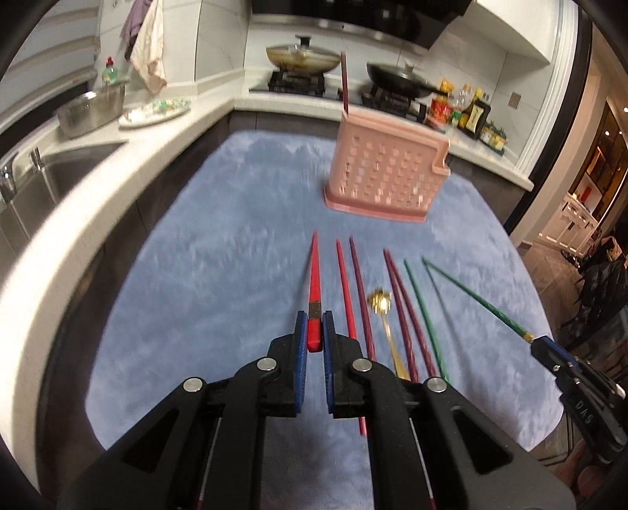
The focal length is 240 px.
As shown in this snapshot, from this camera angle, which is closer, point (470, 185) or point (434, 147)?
point (434, 147)

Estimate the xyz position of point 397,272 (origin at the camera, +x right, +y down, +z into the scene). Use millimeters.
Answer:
(110, 24, 307)

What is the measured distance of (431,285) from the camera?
30.3 cm

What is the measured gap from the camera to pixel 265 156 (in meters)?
0.46

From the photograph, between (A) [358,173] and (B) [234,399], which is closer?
(B) [234,399]

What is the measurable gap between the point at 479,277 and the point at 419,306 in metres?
0.15

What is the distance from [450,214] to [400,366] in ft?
1.15

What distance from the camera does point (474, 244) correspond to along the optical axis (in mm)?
388

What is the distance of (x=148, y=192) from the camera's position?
337mm

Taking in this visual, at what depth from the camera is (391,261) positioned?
319 millimetres

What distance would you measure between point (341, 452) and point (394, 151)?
0.36 metres

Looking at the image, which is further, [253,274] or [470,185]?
[470,185]

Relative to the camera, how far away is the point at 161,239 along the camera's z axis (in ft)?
0.91

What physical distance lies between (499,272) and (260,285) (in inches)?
16.19

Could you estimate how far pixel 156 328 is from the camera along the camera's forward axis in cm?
20.4

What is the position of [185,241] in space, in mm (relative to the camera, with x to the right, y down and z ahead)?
(-168, -17, 284)

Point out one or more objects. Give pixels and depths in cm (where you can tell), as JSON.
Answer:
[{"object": "gold spoon", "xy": [380, 299], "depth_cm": 26.3}, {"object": "pink holder", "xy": [386, 172], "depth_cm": 32.1}, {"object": "stove", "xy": [296, 84], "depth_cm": 79.4}, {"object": "red chopstick", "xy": [344, 290], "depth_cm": 27.5}, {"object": "sink", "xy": [50, 185]}, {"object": "blue mat", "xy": [219, 283], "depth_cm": 25.5}]

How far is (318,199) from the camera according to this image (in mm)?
385
